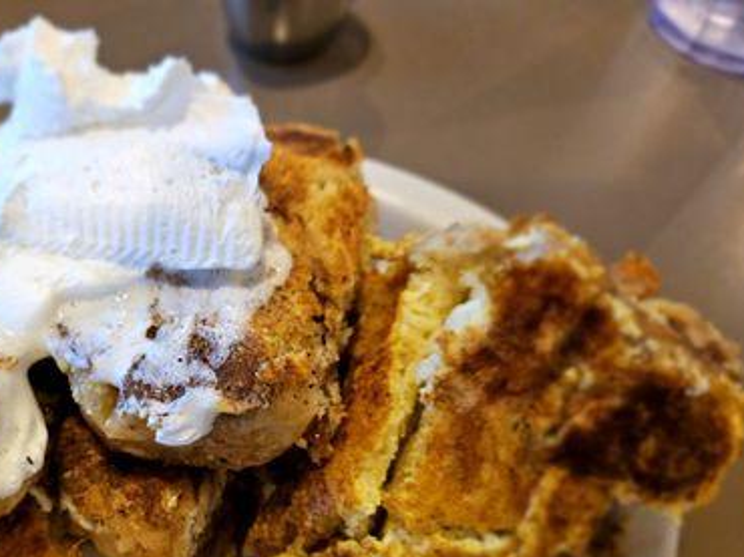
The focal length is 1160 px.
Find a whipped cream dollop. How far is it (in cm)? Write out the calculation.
Pixel: (109, 240)
Edges: (17, 489), (137, 75)
Size in pixels = sqrt((137 - 17)**2 + (489 - 75)**2) = 431 px
Real size ~ 9.4 cm
Depth = focal length * real size / size in pixels = 1160 * 9.4 / 431 = 25.3 cm
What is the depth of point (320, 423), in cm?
24.7
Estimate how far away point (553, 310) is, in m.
0.23
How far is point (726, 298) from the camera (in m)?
0.34
